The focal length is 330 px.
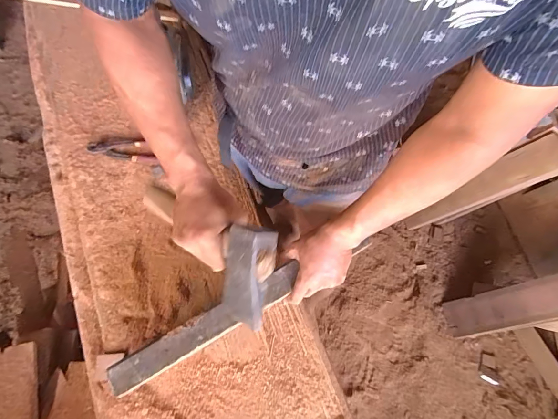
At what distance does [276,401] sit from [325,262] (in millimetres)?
286

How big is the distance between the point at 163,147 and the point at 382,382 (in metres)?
1.170

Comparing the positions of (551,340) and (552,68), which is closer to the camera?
(552,68)

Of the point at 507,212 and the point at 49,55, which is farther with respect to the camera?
the point at 507,212

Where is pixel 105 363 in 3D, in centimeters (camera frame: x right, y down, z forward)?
(-31.1, 27.5, 58.7)

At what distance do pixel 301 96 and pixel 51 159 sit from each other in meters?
0.661

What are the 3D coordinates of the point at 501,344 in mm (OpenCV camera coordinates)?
(872, 527, 1284)

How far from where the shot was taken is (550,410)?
1.152 meters

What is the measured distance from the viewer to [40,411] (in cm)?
64.2

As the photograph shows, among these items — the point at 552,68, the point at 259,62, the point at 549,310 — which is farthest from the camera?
the point at 549,310

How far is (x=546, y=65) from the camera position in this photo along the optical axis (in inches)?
9.50

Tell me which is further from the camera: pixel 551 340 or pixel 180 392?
pixel 551 340

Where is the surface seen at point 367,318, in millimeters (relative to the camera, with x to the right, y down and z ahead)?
(341, 418, 1266)

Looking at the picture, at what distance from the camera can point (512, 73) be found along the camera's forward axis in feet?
0.855

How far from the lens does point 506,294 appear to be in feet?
3.954

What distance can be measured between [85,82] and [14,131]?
1.216m

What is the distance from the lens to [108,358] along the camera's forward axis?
1.941 feet

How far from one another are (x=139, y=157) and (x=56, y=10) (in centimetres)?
48.1

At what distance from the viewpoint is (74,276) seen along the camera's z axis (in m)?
0.655

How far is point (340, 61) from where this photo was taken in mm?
266

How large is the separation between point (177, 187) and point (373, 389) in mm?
1118

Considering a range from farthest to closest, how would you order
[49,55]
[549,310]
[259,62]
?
1. [549,310]
2. [49,55]
3. [259,62]

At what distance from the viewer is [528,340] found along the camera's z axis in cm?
128.3
